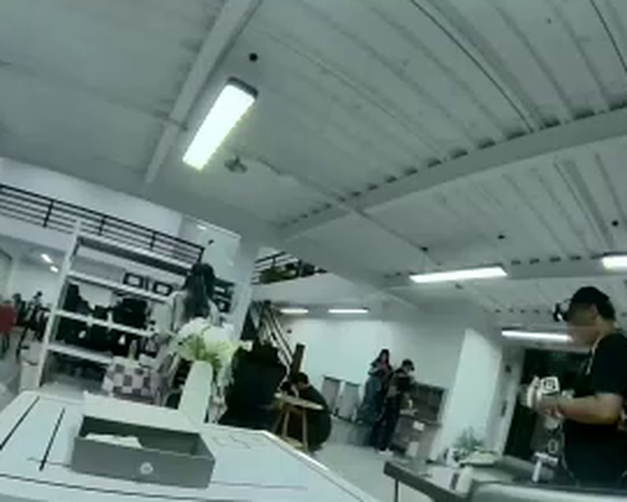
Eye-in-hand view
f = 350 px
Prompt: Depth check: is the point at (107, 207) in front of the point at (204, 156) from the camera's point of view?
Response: no

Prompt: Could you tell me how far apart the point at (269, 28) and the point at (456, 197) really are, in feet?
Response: 6.5 ft

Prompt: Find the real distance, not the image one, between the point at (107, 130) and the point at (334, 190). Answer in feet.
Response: 7.3 ft

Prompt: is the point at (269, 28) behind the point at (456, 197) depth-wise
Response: no

